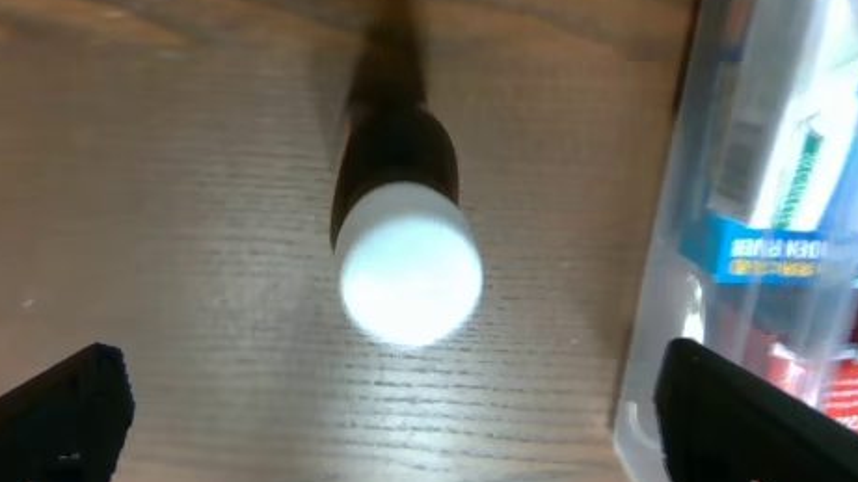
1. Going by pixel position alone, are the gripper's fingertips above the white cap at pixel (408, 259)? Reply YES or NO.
NO
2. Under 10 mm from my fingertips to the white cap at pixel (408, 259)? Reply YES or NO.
NO
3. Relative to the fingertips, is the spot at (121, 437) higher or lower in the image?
lower
